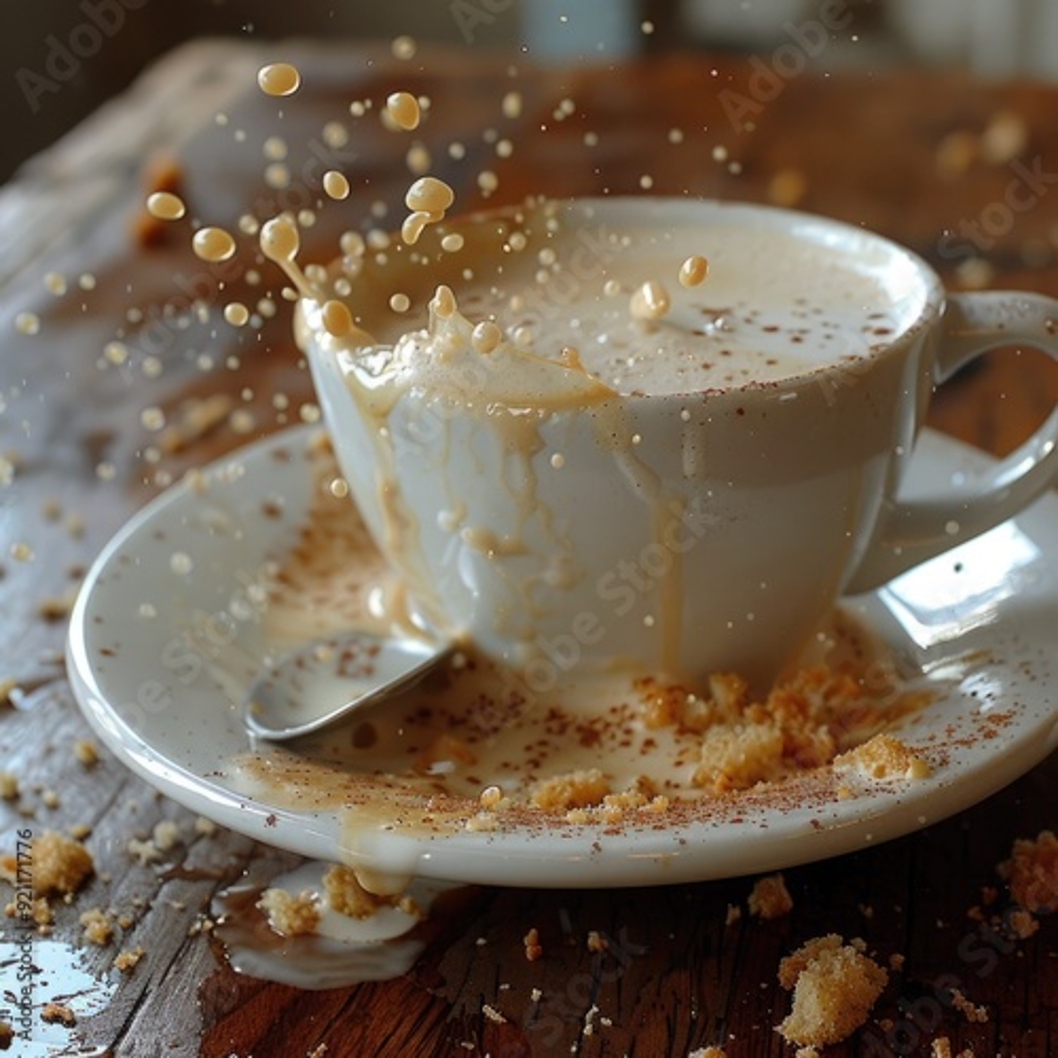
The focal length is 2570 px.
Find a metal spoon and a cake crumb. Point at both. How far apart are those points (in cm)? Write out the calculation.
Metal spoon: pixel (333, 682), depth ≈ 36.5 cm
Cake crumb: pixel (828, 991), depth ≈ 30.7 cm
Offset across the image ≈ 7.2 cm
Depth offset = 36.5 − 30.7 = 5.8 cm
Total distance = √(offset across the image² + depth offset²) = √(7.2² + 5.8²) = 9.2 cm
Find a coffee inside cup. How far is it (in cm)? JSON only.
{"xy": [631, 301], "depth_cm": 37.3}
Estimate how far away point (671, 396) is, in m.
0.335
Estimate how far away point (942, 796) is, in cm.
31.7
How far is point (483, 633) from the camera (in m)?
0.368
